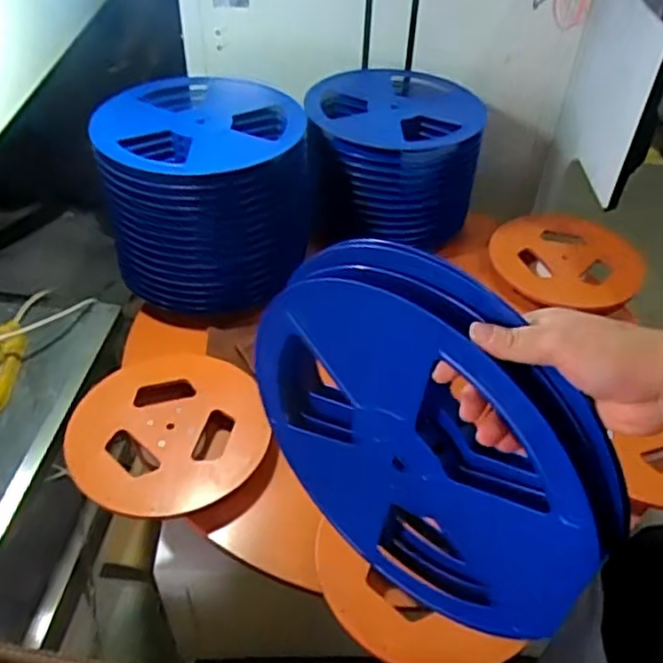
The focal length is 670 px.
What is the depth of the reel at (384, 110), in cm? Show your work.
Endpoints: (305, 110), (486, 110)
Real span ≈ 33.3 cm
Span in the image = 486 - 305 = 181 px
Distance from the camera = focal length * real span / span in the image = 670 * 33.3 / 181 = 123.3 cm
